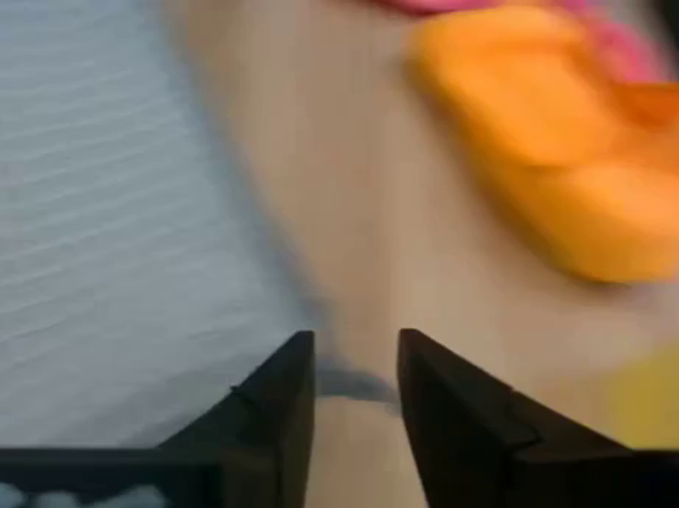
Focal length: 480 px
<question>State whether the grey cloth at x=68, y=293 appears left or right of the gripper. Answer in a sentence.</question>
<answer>The side of the gripper that the grey cloth at x=68, y=293 is on is the left.</answer>
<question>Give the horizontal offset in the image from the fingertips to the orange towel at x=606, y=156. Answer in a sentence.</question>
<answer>In the left-right direction, the orange towel at x=606, y=156 is displaced from the claw by 0.127 m right.</answer>
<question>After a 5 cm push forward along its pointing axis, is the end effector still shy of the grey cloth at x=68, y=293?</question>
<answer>no</answer>
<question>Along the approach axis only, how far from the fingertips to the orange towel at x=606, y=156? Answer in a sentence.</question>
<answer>Looking down the gripper's axis, the fingertips are behind the orange towel at x=606, y=156 by 0.128 m.</answer>
